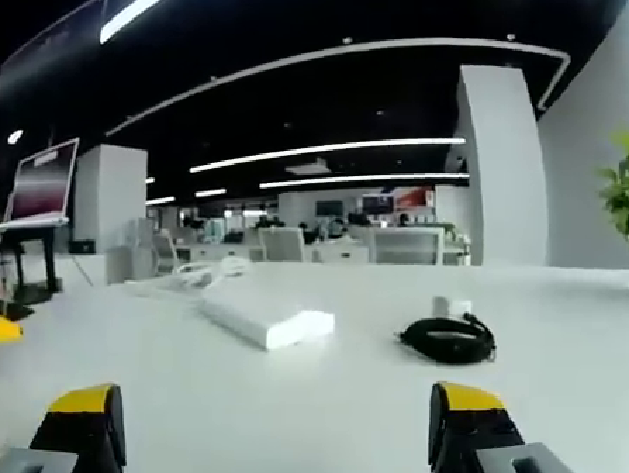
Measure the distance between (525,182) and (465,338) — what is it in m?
2.79

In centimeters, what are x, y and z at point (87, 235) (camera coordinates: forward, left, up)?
(377.7, 360.0, 8.5)

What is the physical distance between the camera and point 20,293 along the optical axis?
42.0 centimetres

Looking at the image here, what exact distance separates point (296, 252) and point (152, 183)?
4046 mm

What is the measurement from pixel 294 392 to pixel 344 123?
448.3cm

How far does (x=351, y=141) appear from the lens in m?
4.66

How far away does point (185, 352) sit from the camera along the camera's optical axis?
27.6cm

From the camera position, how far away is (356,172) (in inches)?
202.62

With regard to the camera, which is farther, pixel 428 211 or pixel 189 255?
pixel 428 211

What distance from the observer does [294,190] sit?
199.17 inches

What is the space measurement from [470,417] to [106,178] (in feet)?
16.77

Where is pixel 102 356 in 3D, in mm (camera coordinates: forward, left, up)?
(234, 220, -124)

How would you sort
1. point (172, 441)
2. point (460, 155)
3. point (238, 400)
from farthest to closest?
point (460, 155)
point (238, 400)
point (172, 441)

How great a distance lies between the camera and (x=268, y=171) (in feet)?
16.29

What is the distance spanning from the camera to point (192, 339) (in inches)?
12.30

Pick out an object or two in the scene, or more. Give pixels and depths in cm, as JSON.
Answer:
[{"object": "desk", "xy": [291, 458], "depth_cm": 13.2}]

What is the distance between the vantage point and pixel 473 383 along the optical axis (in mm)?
207

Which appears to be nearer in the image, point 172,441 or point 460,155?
point 172,441
